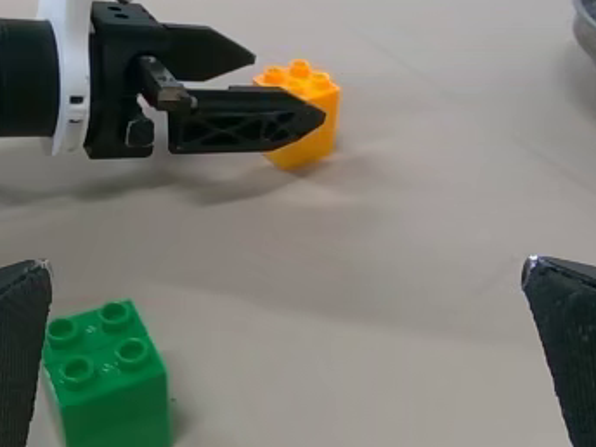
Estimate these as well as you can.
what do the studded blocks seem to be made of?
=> they look like they're made of hard plastic.
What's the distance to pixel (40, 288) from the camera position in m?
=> 0.094 m
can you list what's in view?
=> there's a black and white robot gripper, an orange block, a green block, dark gripper fingers at the edges, and part of a grey round object in the top right corner, all over a pale surface.
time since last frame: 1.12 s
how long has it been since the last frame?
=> 1.12 s
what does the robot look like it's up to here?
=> handling toy blocks
